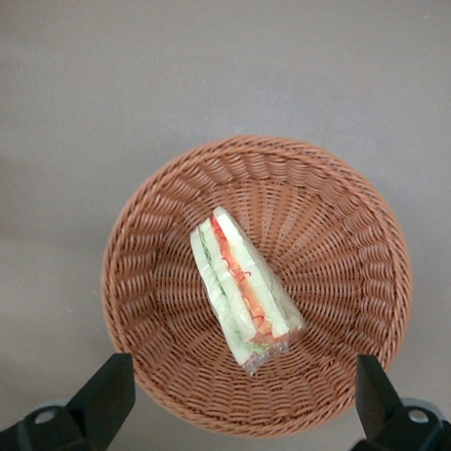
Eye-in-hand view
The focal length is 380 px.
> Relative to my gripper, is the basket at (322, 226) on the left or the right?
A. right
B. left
A. right
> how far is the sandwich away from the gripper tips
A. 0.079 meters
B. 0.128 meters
B. 0.128 meters
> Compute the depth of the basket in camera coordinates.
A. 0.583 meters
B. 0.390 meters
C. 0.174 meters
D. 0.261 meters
B. 0.390 meters
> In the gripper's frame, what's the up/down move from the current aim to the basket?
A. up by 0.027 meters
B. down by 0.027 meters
A. up by 0.027 meters
